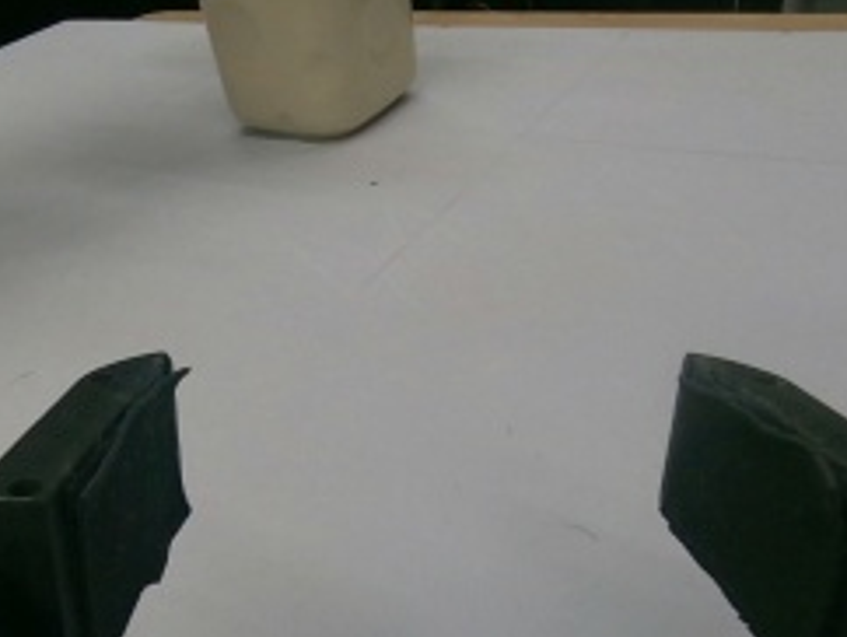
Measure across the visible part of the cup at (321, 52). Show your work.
Physical span ~ 9.7 cm
Edge pixels: (215, 52), (414, 52)
Span in pixels = 414 - 215 = 199 px
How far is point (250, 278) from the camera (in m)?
0.28
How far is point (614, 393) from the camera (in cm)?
20.2
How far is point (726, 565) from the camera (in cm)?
9.0
